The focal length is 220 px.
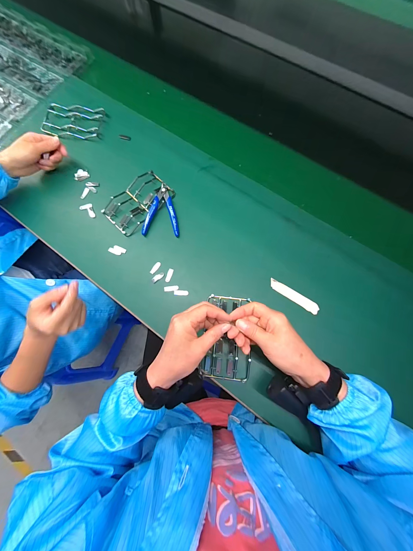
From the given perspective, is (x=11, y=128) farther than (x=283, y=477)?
Yes

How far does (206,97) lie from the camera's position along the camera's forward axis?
142.2 cm

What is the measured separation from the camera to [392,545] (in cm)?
19.2

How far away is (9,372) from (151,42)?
1758 mm

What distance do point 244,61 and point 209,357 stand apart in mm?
1505

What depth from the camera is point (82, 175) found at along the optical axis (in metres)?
0.512

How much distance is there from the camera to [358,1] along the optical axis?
35.46 inches

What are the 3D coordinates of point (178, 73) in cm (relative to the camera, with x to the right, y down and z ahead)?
(-17.6, -127.5, 136.2)

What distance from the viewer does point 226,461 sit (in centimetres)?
26.8

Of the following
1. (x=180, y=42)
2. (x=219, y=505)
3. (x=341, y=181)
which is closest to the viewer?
(x=219, y=505)

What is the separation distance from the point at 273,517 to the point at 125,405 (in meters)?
0.198

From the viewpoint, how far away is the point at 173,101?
1.897ft

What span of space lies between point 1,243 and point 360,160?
4.853 ft

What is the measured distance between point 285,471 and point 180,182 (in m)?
0.526

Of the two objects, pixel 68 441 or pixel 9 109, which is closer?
pixel 68 441

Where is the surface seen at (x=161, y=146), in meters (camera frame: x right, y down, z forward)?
(-0.109, -0.312, 0.522)

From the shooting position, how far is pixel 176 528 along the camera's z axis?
0.615ft

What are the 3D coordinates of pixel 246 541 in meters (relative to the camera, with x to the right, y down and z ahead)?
(0.035, 0.234, 0.190)

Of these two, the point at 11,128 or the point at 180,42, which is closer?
the point at 11,128

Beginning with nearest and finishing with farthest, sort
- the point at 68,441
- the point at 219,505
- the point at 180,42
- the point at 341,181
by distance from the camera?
the point at 219,505 < the point at 68,441 < the point at 341,181 < the point at 180,42

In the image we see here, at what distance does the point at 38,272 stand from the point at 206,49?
1522 mm

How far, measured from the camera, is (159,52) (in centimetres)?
128.8

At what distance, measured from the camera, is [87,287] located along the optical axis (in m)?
0.598
